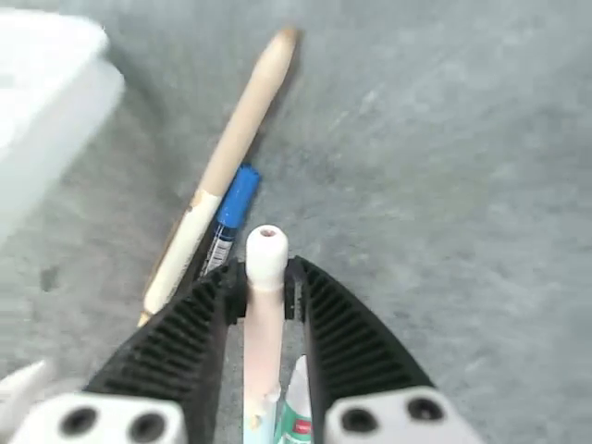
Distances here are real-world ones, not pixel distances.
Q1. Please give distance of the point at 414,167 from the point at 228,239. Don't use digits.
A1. Three inches

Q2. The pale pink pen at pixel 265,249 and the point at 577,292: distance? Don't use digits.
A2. Six inches

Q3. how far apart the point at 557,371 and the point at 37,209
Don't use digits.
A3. Ten inches

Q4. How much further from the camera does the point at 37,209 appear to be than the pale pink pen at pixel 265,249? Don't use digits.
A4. Two inches

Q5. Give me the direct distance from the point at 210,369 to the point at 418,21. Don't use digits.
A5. Five inches

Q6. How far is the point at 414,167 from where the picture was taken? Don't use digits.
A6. Seven inches

